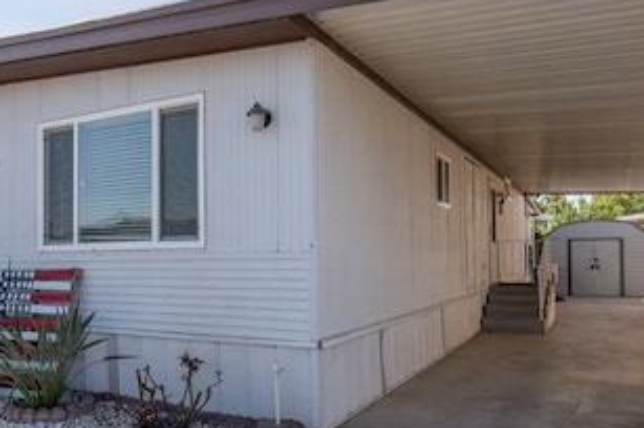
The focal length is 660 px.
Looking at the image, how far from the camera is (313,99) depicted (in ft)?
17.7

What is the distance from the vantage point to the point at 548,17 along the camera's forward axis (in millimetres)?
5146

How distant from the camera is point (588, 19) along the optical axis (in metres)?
5.19

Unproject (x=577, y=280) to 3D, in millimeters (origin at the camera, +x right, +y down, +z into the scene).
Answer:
(7850, 2070, 20532)

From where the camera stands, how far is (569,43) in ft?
18.8

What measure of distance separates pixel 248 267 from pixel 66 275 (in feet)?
6.75

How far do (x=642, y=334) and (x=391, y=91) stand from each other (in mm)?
7235

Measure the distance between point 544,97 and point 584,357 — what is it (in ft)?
12.2

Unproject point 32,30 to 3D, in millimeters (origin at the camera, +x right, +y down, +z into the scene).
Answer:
(-2587, -1629, 5859)

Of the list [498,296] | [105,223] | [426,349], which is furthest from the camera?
[498,296]

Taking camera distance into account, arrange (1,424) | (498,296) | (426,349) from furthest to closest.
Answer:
(498,296)
(426,349)
(1,424)

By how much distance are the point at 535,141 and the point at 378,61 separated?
16.8 feet

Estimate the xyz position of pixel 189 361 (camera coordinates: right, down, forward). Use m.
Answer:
(-1.09, 1.22, 5.32)

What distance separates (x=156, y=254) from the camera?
5985mm

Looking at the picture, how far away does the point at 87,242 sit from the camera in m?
6.41

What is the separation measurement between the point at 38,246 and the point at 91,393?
163 cm

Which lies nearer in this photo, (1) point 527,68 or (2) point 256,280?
(2) point 256,280

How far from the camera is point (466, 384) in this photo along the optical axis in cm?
725

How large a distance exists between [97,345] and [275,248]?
2.23 meters

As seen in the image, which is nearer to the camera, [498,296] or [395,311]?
[395,311]

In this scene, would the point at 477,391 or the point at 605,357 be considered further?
the point at 605,357

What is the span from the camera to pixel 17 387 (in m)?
5.53

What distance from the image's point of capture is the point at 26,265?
677 cm
